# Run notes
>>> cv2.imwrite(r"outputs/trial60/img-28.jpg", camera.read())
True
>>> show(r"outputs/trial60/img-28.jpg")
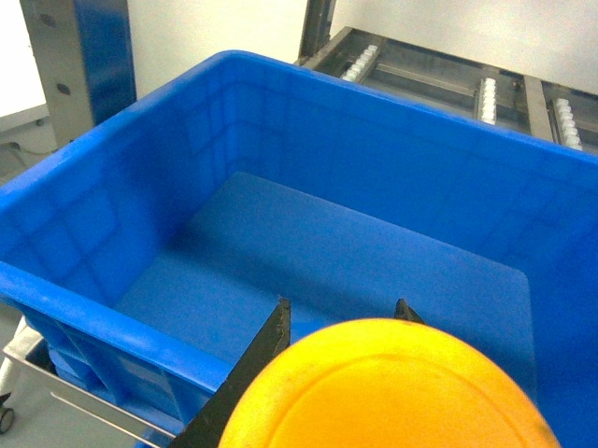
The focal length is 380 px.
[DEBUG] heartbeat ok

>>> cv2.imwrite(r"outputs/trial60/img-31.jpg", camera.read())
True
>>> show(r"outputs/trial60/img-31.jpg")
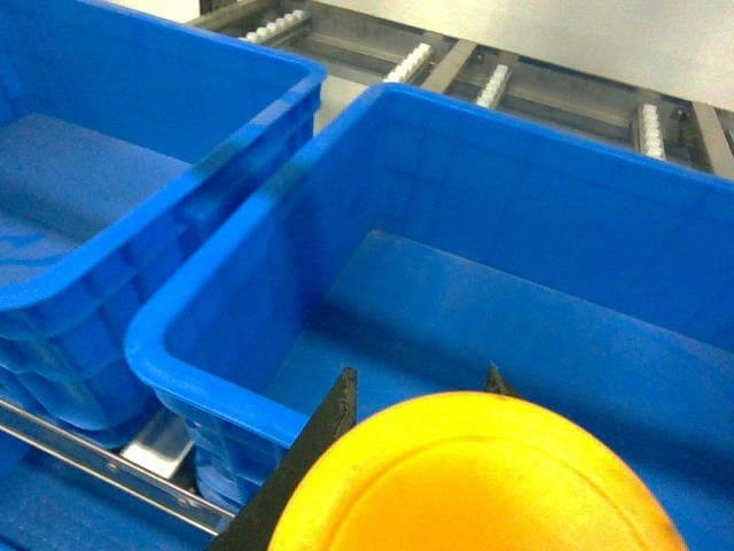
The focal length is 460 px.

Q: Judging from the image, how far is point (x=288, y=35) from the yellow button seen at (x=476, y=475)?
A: 104.7 cm.
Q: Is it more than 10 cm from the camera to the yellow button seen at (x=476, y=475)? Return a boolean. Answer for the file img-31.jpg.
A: False
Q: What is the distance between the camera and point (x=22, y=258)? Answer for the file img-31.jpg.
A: 42.6 cm.
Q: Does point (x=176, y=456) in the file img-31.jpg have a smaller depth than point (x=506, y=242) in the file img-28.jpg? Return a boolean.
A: True
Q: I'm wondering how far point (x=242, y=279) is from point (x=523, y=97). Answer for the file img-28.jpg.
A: 75.4 cm.
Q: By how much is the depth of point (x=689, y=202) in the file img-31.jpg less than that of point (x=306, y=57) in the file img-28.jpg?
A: 45.5 cm.
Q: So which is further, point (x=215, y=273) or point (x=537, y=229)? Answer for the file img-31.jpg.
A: Point (x=537, y=229).
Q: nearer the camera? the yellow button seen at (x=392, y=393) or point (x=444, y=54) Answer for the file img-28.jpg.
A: The yellow button seen at (x=392, y=393).
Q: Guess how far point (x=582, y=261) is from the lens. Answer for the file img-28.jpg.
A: 35.7 cm.
